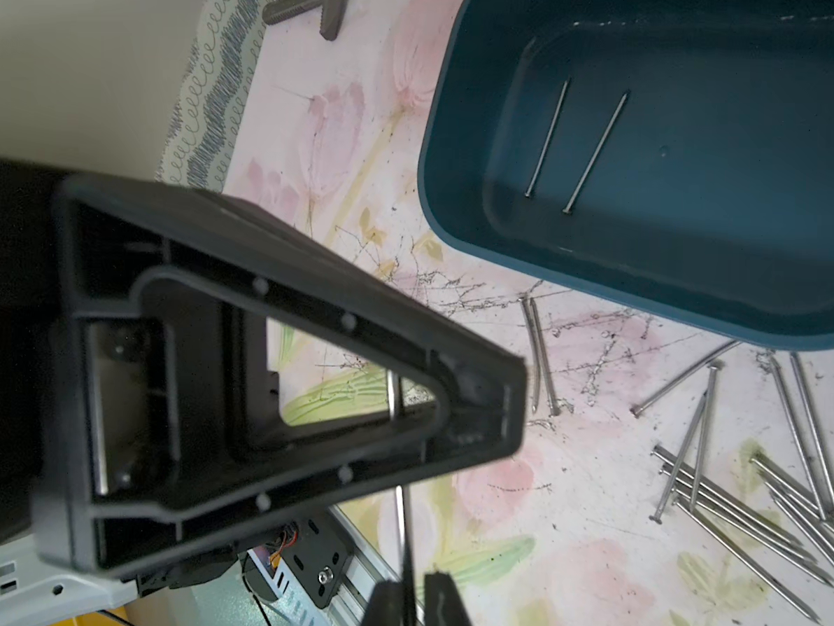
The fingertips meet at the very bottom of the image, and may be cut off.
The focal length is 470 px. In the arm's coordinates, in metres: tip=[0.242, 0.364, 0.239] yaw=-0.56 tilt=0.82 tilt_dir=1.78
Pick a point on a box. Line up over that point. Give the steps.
Box: at (458, 142)
Going straight down, the gripper lands at: (640, 458)
Error right in the image ~ -0.095 m
Error up in the image ~ 0.187 m
Image right, in the arm's axes = (cos(yaw), sin(yaw)) = (cos(-0.56), sin(-0.56)) = (0.847, -0.531)
Image up, in the arm's axes = (-sin(yaw), cos(yaw)) = (0.531, 0.847)
Move = error right * image right + error up * image up = -0.095 * (0.847, -0.531) + 0.187 * (0.531, 0.847) = (0.019, 0.209) m
Goal = tip + move = (0.242, 0.364) + (0.019, 0.209) = (0.261, 0.573) m
Distance to move = sqrt(0.019**2 + 0.209**2) = 0.210 m
Lined up to begin with (within 0.02 m)? 0.210 >= 0.02, so no
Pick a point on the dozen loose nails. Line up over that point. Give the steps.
Dozen loose nails: at (770, 529)
Going straight down, the gripper lands at: (640, 458)
Error right in the image ~ 0.059 m
Error up in the image ~ -0.027 m
Image right, in the arm's axes = (cos(yaw), sin(yaw)) = (cos(-0.56), sin(-0.56)) = (0.847, -0.531)
Image up, in the arm's axes = (-sin(yaw), cos(yaw)) = (0.531, 0.847)
Move = error right * image right + error up * image up = 0.059 * (0.847, -0.531) + (-0.027) * (0.531, 0.847) = (0.036, -0.054) m
Goal = tip + move = (0.242, 0.364) + (0.036, -0.054) = (0.278, 0.310) m
Distance to move = sqrt(0.036**2 + (-0.054)**2) = 0.065 m
Lined up to begin with (within 0.02 m)? 0.065 >= 0.02, so no
